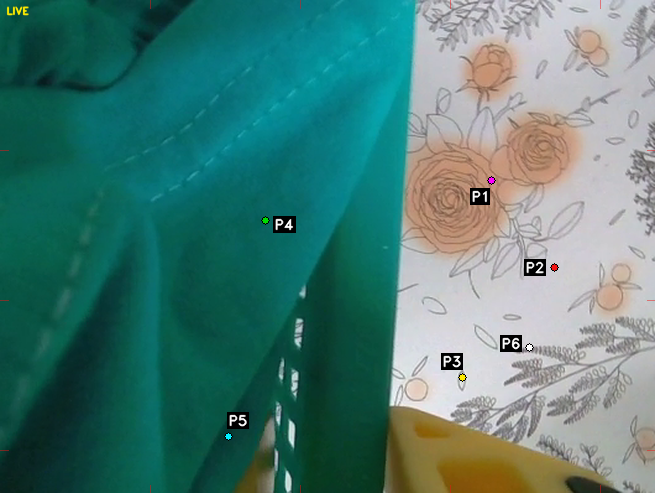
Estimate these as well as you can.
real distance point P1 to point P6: 70 mm.
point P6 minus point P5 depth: 117 mm.
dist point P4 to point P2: 151 mm.
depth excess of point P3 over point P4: 102 mm.
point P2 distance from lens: 198 mm.
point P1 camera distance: 198 mm.
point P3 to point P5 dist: 136 mm.
